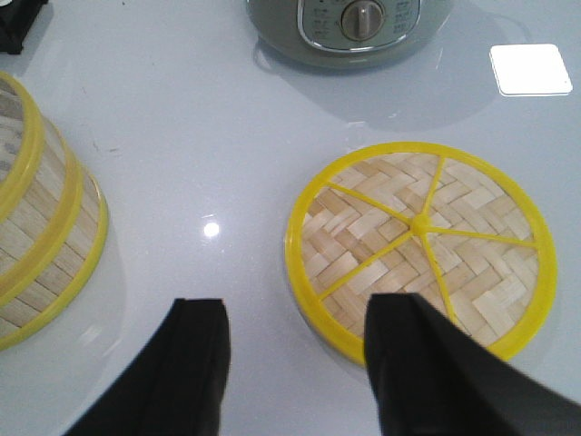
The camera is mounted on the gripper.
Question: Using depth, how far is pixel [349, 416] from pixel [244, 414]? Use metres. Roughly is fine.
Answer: 0.08 m.

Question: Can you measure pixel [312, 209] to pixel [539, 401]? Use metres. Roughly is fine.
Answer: 0.33 m.

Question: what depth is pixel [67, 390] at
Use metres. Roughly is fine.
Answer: 0.35 m.

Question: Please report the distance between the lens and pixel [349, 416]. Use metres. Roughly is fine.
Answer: 0.33 m.

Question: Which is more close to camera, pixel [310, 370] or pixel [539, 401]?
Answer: Pixel [539, 401].

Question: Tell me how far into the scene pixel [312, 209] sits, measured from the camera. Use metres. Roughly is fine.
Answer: 0.40 m.

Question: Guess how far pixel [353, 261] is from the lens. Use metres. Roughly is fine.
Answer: 0.36 m.

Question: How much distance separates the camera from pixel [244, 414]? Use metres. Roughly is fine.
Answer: 0.33 m.

